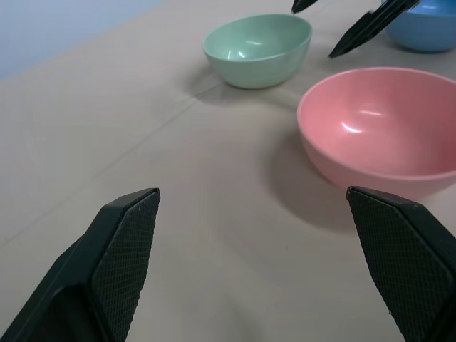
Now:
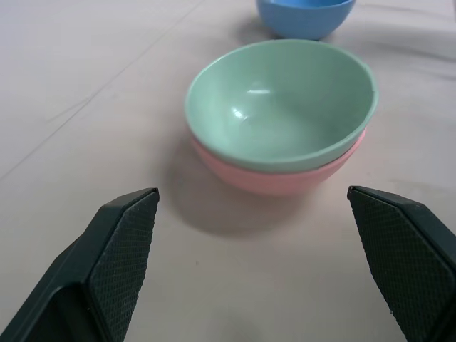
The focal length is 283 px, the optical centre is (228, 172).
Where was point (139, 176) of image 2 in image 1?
[242, 165]
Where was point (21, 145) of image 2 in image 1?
[147, 123]
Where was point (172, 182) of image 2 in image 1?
[273, 176]
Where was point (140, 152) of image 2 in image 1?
[246, 143]
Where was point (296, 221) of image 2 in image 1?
hidden
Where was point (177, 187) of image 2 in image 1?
[277, 181]
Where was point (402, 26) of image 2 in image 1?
out of view
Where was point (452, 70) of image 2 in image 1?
out of view
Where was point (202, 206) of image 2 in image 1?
[299, 204]
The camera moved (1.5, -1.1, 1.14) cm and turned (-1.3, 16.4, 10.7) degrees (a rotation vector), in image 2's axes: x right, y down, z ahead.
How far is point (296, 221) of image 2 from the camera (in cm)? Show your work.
Same point in image 1: hidden, so can't triangulate
Depth by eye ~ 20.1 cm
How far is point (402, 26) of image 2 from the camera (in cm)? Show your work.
Same point in image 1: out of view, so can't triangulate
Depth by eye ~ 36.0 cm
